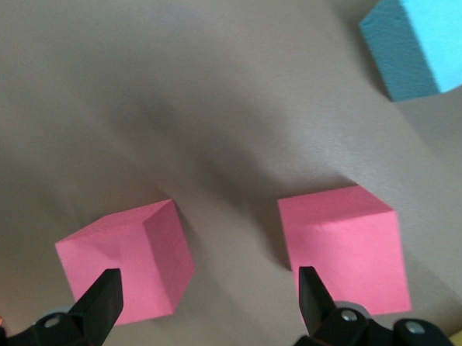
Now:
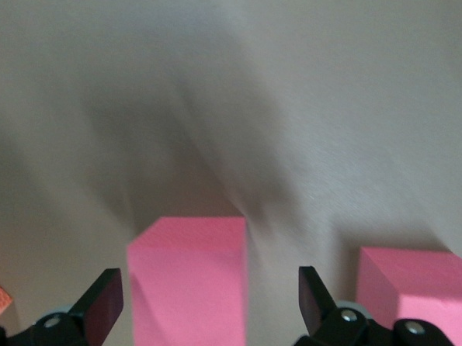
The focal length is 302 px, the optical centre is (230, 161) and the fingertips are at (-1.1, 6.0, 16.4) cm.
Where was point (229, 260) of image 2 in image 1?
[137, 233]
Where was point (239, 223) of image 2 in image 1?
[162, 204]
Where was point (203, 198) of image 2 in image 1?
[135, 192]
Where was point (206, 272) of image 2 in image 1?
[121, 248]
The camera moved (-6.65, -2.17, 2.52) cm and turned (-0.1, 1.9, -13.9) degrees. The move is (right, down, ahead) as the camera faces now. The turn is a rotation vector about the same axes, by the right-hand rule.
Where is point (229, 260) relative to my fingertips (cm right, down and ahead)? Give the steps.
Same point in image 1: (137, 233)
Lens distortion: small
With the camera's turn undone = (137, 233) rotated by (0.1, -1.9, 13.9) degrees = (111, 207)
Parallax in x = 111 − 229 = -118 px
Pixels from centre = 111 − 230 = -119 px
Depth = (focal length × move right − pixels from centre × move ahead) / parallax = (302 × (-6.65) − (-119) × 2.52) / (-118) = (-2008.3 − (-299.88)) / (-118) = -1708.42 / (-118) = 14.5 cm
Right of the camera = (x − centre x) × depth / focal length = (229 − 230) × 14.5 / 302 = 0.0 cm
Down from the camera = (y − centre y) × depth / focal length = (260 − 161) × 14.5 / 302 = 4.8 cm
From the fingertips = (right, down, depth) − fingertips = (0.0, 4.8, 14.5) − (-1.1, 6.0, 16.4) = (1.1, -1.2, -1.9) cm
If I closed now, would that point be between the fingertips? maybe
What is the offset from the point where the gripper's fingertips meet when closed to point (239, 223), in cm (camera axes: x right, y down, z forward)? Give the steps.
Same point in image 1: (162, 204)
Lens distortion: small
With the camera's turn undone = (162, 204) rotated by (0.1, -1.9, 13.9) degrees = (143, 185)
Parallax in x = 143 − 239 = -96 px
Pixels from centre = 143 − 230 = -87 px
Depth = (focal length × move right − pixels from centre × move ahead) / parallax = (302 × (-6.65) − (-87) × 2.52) / (-96) = (-2008.3 − (-219.24)) / (-96) = -1789.06 / (-96) = 18.6 cm
Right of the camera = (x − centre x) × depth / focal length = (239 − 230) × 18.6 / 302 = 0.6 cm
Down from the camera = (y − centre y) × depth / focal length = (223 − 161) × 18.6 / 302 = 3.8 cm
From the fingertips = (right, down, depth) − fingertips = (0.6, 3.8, 18.6) − (-1.1, 6.0, 16.4) = (1.7, -2.2, 2.2) cm
If I closed now, would that point be between the fingertips? no
